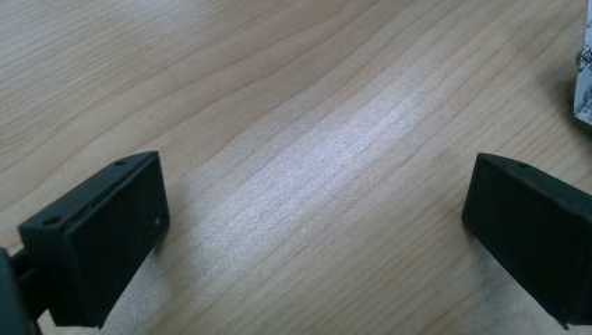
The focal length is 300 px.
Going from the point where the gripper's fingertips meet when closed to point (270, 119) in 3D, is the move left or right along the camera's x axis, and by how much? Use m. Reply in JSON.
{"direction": "left", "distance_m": 0.019}

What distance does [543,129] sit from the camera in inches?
4.41

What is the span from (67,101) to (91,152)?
0.085 ft

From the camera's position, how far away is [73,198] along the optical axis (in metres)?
0.061

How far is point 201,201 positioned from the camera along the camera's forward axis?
101 millimetres

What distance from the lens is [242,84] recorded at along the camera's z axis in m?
0.118

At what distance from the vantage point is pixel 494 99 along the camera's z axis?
0.117m

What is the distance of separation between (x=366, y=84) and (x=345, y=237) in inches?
2.38

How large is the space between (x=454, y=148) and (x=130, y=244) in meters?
0.106

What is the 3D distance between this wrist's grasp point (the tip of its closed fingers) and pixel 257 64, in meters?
0.051

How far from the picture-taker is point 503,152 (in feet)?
0.356

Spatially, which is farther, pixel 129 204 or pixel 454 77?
pixel 454 77

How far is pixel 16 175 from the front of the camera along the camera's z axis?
0.339 feet

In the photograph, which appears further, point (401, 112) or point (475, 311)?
point (401, 112)

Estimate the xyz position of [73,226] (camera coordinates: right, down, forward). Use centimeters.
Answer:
(-4.0, 1.1, 5.4)

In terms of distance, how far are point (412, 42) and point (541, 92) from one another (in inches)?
2.11

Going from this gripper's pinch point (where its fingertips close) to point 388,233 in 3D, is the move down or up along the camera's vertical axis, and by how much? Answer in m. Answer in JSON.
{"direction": "down", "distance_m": 0.019}

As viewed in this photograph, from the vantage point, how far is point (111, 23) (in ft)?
0.425

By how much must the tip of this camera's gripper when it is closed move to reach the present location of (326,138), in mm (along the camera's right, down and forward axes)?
(1, -12, -2)

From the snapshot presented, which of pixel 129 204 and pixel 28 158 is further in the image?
pixel 28 158

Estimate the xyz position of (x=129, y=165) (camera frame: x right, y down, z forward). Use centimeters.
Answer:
(-4.1, -0.1, 7.4)

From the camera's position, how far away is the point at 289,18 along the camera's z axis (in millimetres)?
131

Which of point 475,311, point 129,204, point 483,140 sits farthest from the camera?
point 483,140

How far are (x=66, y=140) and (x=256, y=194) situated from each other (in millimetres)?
72

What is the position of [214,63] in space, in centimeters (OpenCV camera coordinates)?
(-3.3, -4.2, 12.2)

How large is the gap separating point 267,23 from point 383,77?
2.16 inches

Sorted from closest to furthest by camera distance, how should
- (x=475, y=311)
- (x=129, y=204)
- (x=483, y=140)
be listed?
(x=129, y=204) → (x=475, y=311) → (x=483, y=140)
